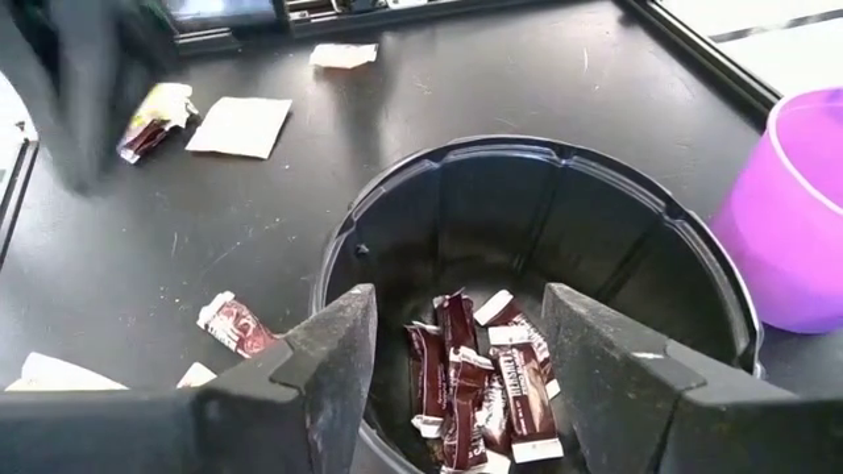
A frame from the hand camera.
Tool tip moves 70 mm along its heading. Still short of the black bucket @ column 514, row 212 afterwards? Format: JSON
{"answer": true}

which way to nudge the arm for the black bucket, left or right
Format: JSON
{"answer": "right"}

